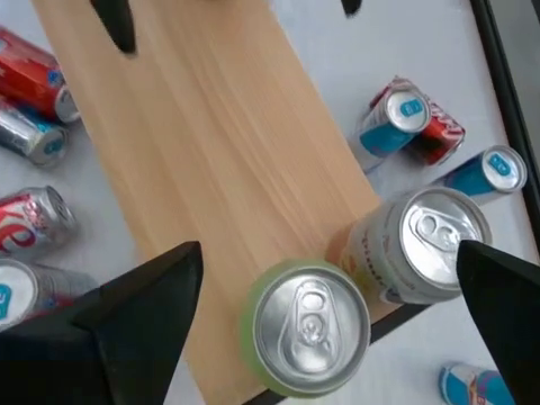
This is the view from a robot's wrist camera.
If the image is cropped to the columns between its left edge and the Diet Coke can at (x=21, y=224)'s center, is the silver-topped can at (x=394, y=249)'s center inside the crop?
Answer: No.
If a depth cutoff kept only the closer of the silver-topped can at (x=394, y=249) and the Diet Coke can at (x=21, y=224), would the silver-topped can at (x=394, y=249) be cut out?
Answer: No.
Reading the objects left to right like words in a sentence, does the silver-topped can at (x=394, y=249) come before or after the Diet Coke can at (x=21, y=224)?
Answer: After.
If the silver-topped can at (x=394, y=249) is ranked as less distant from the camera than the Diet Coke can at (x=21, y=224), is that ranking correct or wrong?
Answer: Correct.
